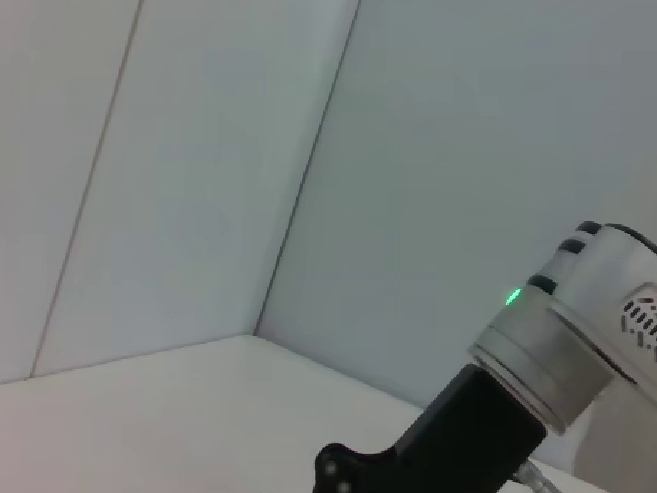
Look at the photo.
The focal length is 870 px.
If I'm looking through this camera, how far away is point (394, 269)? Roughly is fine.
101 centimetres
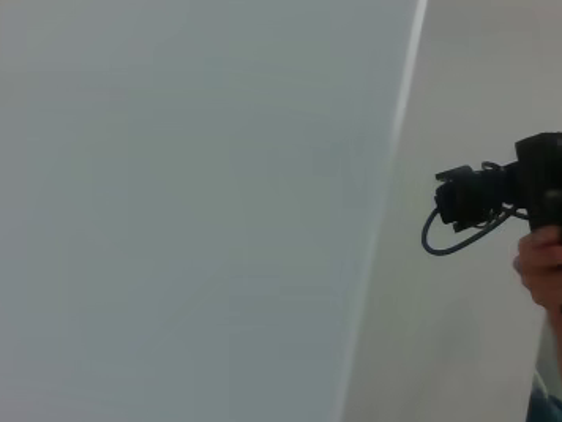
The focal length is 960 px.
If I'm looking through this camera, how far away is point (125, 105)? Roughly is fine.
84 centimetres
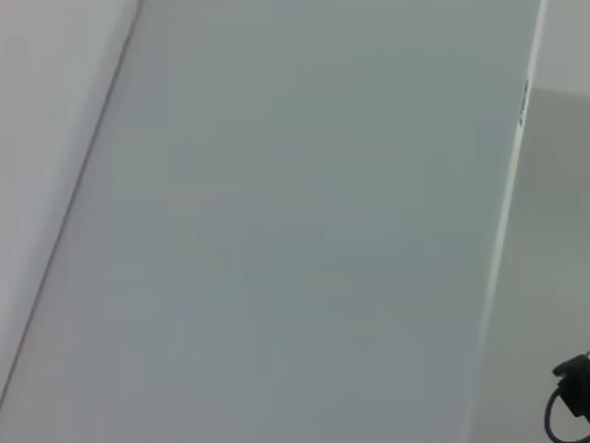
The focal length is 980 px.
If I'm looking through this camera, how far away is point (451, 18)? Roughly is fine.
95 centimetres
